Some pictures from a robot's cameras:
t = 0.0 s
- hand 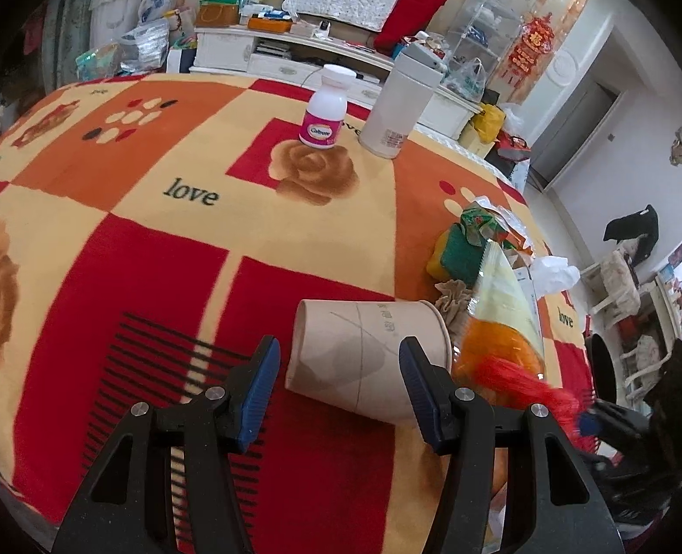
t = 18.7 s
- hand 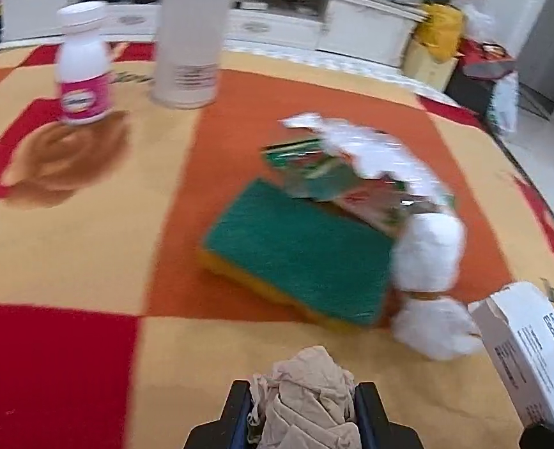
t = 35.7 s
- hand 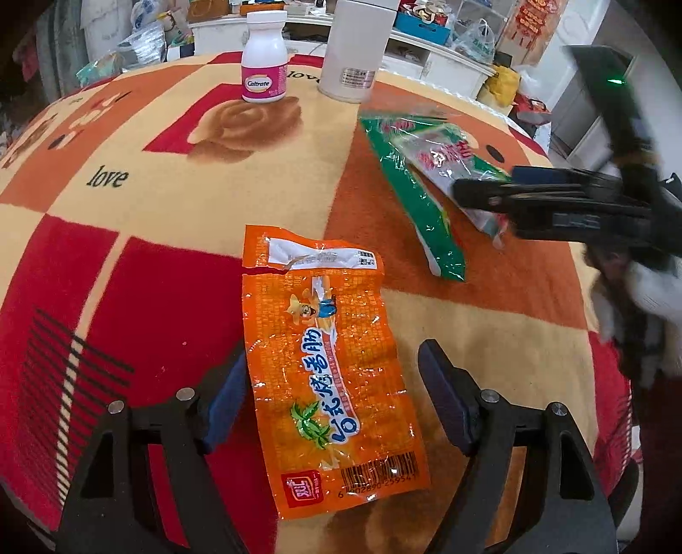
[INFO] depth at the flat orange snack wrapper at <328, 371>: 108 mm.
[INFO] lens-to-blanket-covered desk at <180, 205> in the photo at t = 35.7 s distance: 151 mm.
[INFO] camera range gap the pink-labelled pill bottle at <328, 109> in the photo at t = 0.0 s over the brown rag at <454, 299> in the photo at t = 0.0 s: 64 mm.
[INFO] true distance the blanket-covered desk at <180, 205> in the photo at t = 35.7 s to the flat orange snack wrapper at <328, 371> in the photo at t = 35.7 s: 145 mm.
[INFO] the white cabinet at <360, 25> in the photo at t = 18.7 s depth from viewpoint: 1596 mm.
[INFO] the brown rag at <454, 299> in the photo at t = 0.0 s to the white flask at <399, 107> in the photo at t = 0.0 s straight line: 255 mm.
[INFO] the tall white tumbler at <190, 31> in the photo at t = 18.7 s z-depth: 315 mm.
